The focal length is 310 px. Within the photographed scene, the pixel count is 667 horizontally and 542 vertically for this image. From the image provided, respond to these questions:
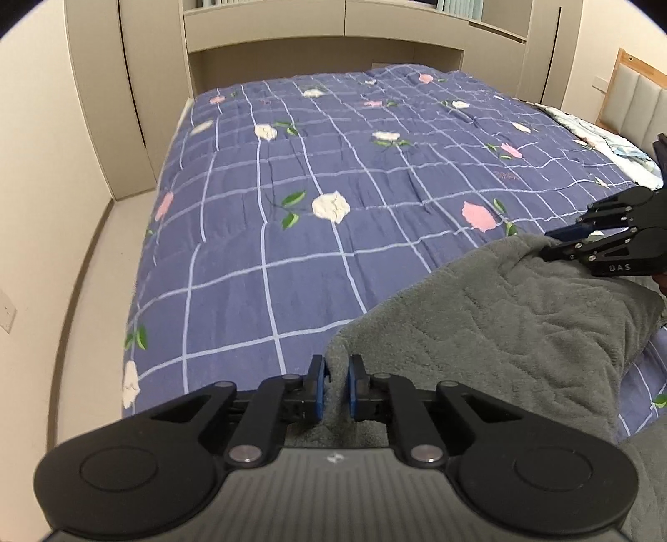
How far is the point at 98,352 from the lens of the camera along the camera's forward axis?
2.539 feet

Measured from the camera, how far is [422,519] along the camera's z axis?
4.0 cm

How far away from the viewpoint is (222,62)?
1143 mm

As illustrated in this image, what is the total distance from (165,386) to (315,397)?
15.4 centimetres

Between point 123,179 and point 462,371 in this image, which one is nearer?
point 462,371

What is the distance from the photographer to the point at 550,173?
17.19 inches

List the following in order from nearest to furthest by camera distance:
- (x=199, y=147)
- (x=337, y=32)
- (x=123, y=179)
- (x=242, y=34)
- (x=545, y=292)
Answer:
(x=545, y=292) < (x=199, y=147) < (x=242, y=34) < (x=337, y=32) < (x=123, y=179)

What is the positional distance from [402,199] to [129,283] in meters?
1.048

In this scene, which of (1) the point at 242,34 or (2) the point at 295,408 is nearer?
(2) the point at 295,408

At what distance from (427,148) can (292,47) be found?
1243 millimetres

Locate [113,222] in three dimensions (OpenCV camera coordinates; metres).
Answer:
(-1.074, -0.324, 1.183)

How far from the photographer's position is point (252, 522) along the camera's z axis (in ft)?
0.130

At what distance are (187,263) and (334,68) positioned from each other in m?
1.519

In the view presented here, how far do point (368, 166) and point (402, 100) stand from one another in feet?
1.283

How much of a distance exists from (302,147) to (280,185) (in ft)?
0.368

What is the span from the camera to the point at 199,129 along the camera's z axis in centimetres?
50.7

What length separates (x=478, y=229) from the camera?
30.8 cm

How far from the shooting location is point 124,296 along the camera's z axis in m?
0.920

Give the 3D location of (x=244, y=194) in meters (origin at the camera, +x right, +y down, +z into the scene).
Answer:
(-0.107, -0.110, 0.338)

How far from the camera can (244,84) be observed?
0.716 m

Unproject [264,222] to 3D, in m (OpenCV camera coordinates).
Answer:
(-0.073, -0.068, 0.304)

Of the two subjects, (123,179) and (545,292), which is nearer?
(545,292)

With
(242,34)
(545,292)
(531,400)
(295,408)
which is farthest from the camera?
(242,34)
